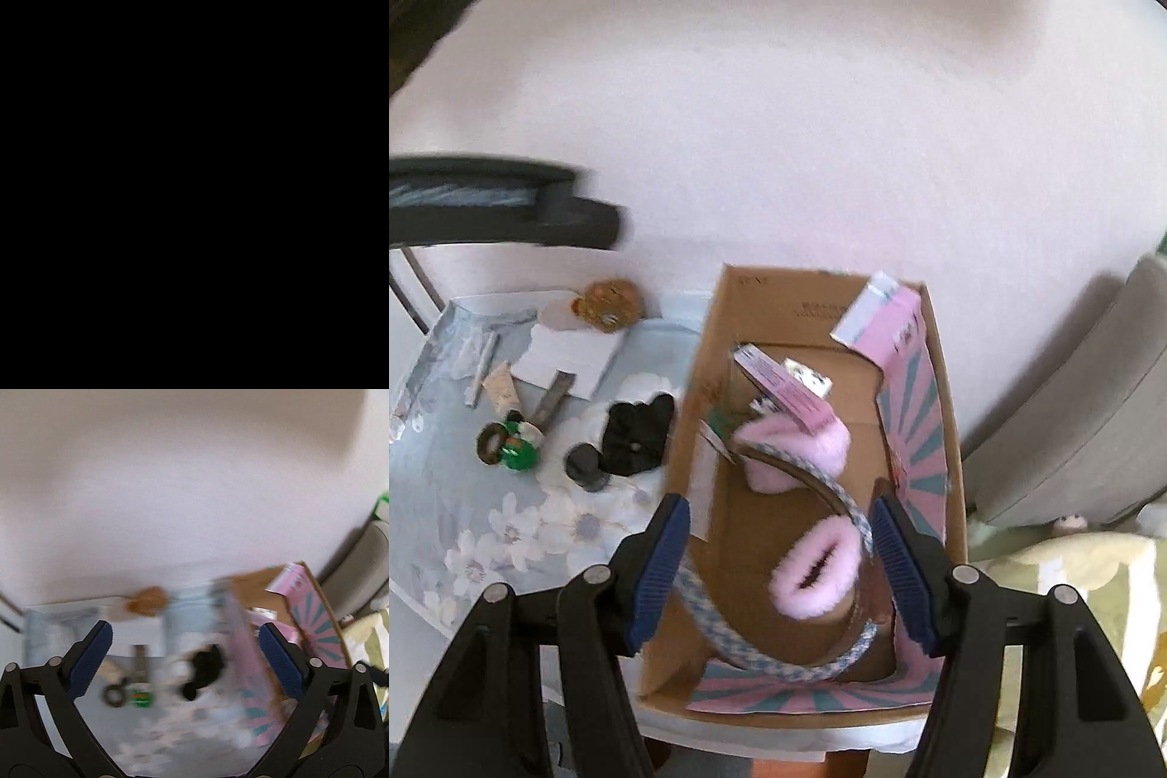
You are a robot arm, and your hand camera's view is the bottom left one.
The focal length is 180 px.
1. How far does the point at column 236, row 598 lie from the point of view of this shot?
I'd say 294 mm.
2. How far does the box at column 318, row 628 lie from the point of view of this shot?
I'd say 287 mm.
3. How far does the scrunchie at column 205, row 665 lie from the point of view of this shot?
I'd say 308 mm.
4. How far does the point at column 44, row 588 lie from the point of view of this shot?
I'd say 231 mm.
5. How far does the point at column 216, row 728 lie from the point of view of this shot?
I'd say 251 mm.
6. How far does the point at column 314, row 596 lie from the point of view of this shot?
I'd say 298 mm.
